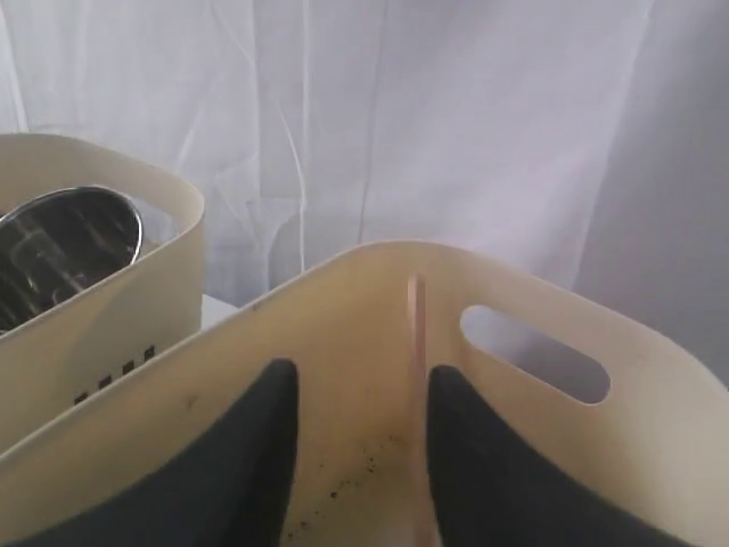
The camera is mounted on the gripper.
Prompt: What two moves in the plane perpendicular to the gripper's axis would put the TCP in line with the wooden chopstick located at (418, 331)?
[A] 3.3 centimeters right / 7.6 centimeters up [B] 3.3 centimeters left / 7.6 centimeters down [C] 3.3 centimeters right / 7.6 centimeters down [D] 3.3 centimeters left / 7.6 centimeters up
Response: [C] 3.3 centimeters right / 7.6 centimeters down

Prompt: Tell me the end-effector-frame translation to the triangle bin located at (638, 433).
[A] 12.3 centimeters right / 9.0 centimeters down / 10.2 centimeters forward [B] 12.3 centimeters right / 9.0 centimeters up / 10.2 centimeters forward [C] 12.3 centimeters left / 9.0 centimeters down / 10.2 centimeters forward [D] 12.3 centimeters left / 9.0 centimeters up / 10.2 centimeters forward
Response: [A] 12.3 centimeters right / 9.0 centimeters down / 10.2 centimeters forward

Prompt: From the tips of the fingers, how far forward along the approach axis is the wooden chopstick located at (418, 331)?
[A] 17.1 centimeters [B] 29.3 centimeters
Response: [A] 17.1 centimeters

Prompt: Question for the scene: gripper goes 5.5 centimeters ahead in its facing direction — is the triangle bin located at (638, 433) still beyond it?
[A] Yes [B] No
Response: [A] Yes

